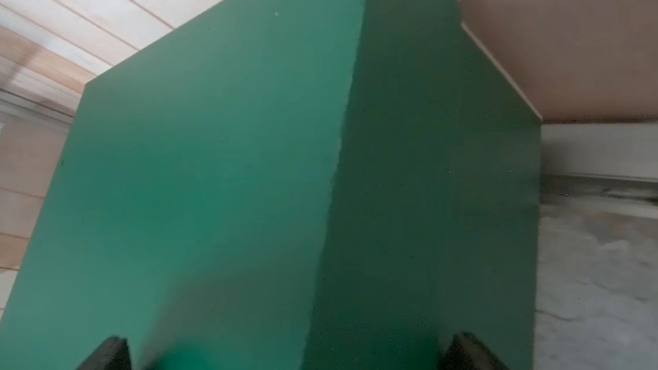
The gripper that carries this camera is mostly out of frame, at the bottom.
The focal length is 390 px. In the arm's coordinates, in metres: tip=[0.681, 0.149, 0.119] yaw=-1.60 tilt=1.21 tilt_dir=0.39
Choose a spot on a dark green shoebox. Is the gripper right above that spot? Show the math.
Dark green shoebox: pixel (239, 185)
Spot straight below the gripper: (295, 360)
Gap right in the image: about 0.004 m
Gap up in the image: about 0.034 m
Image right, in the arm's axes = (cos(yaw), sin(yaw)) = (cos(-1.60), sin(-1.60)) = (-0.029, -1.000)
Image up, in the arm's axes = (-sin(yaw), cos(yaw)) = (1.000, -0.029)
Move = gap right * image right + gap up * image up = 0.004 * (-0.029, -1.000) + 0.034 * (1.000, -0.029) = (0.034, -0.005) m
Target = tip + move = (0.681, 0.149) + (0.034, -0.005) = (0.715, 0.144) m
Length of the move = sqrt(0.034^2 + (-0.005)^2) = 0.034 m
Lined up (within 0.02 m)? 0.034 >= 0.02, so no
